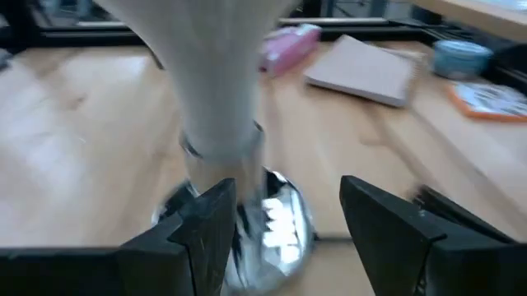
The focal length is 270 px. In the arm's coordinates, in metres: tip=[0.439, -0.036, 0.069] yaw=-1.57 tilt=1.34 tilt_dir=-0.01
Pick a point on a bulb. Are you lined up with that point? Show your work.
Bulb: at (207, 45)
Where the gripper would land if it went straight down: (280, 279)
Error right in the picture ≈ -0.029 m
Error up in the picture ≈ 0.008 m
Picture right, in the arm's axes = (cos(yaw), sin(yaw)) = (cos(-1.57), sin(-1.57)) = (0.001, -1.000)
Picture up, in the arm's axes = (-sin(yaw), cos(yaw)) = (1.000, 0.001)
Move = error right × picture right + error up × picture up = -0.029 × (0.001, -1.000) + 0.008 × (1.000, 0.001) = (0.008, 0.029) m
Target = tip + move = (0.439, -0.036) + (0.008, 0.029) = (0.447, -0.007) m
Distance to move = √(0.008² + 0.029²) = 0.030 m
Lined up (within 0.02 m)? 0.030 ≥ 0.02, so no
